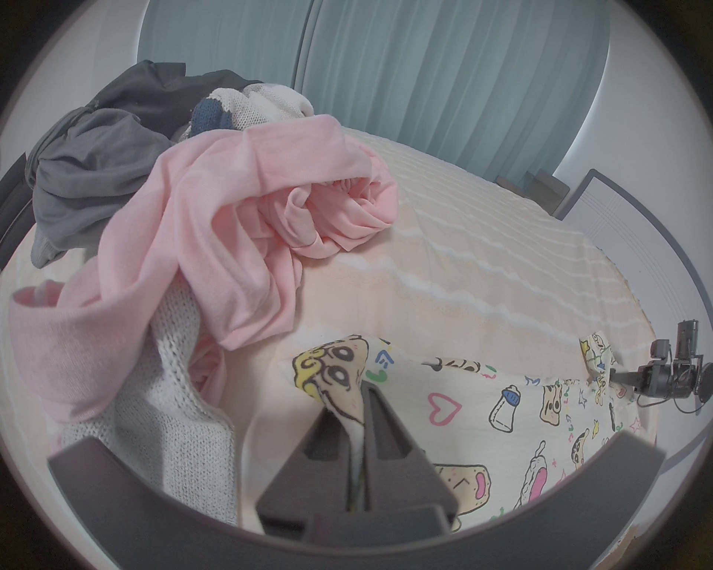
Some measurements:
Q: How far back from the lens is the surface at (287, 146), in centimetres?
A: About 8.3 centimetres from the camera.
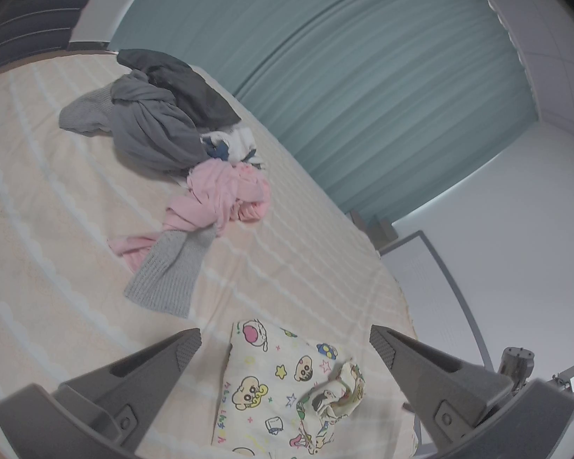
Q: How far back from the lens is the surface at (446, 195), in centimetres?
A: About 135.8 centimetres from the camera.
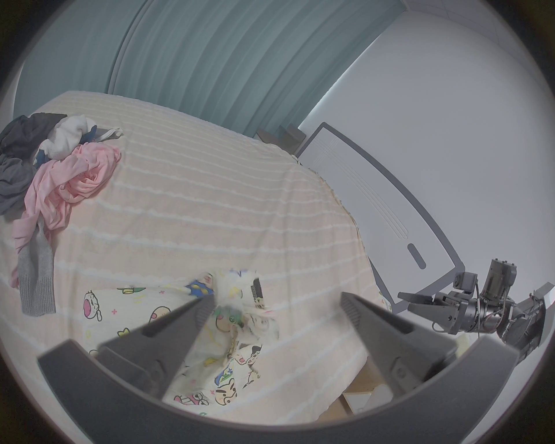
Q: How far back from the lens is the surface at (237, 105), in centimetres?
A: About 108.4 centimetres from the camera.
